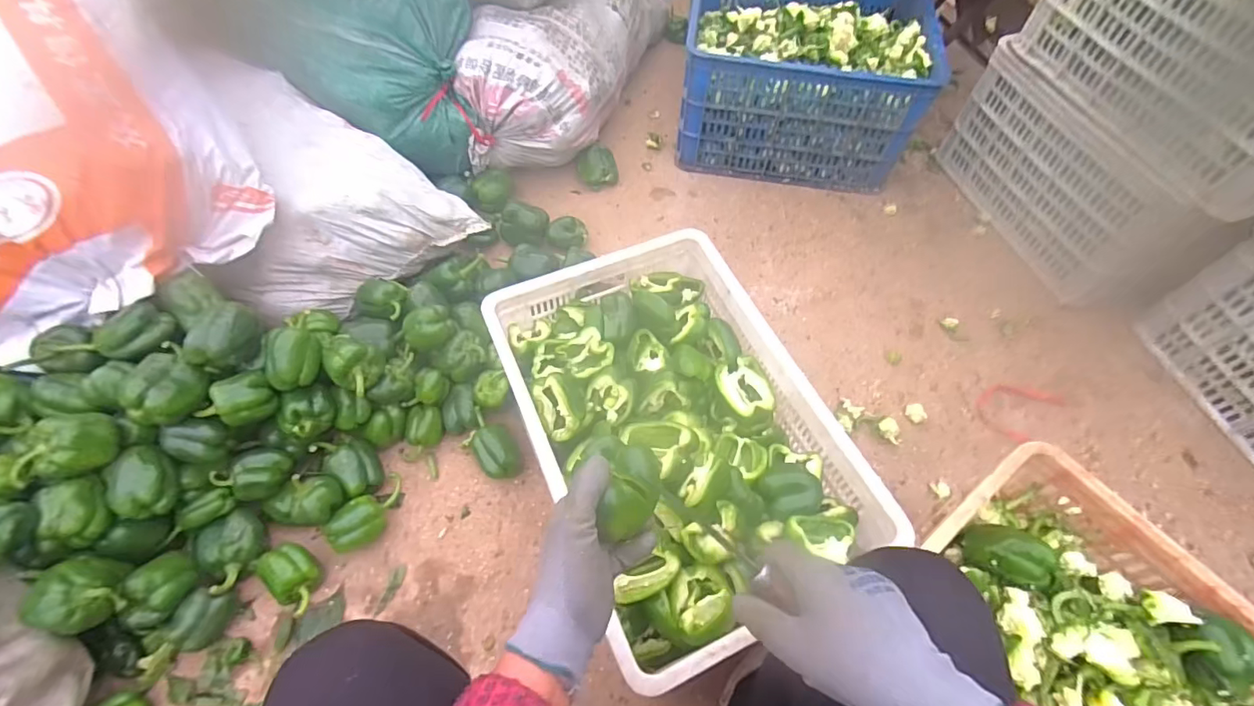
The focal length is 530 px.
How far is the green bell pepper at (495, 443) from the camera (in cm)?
89.6
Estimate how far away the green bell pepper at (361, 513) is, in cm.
82.8
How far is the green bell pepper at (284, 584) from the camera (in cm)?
77.7
